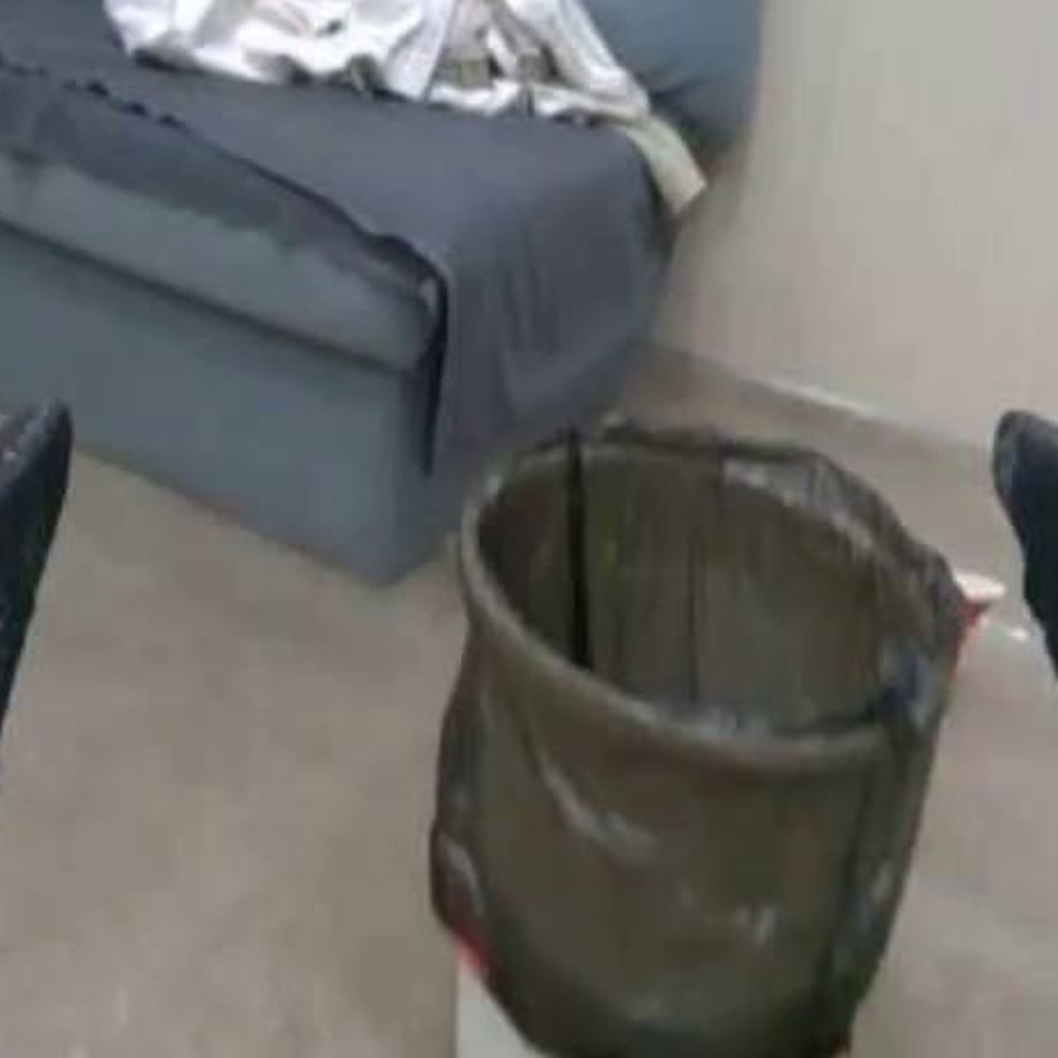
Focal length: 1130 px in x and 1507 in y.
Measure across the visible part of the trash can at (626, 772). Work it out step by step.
Actual size: about 22.7 cm
Edges: (441, 755), (921, 801)
Size in the image = sqrt((921 - 441)^2 + (801 - 755)^2) = 482 px
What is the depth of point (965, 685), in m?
1.018
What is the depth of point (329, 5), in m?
1.253
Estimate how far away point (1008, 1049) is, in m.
0.687
